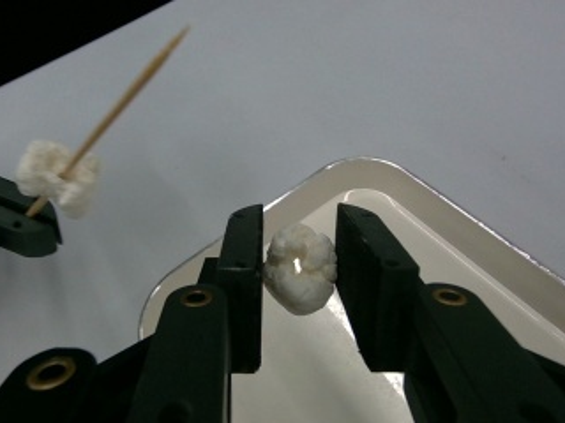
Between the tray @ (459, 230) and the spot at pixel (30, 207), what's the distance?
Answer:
8 inches.
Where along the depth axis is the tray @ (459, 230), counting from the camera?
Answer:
7 inches.
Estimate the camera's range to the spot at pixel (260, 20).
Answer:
14 inches.
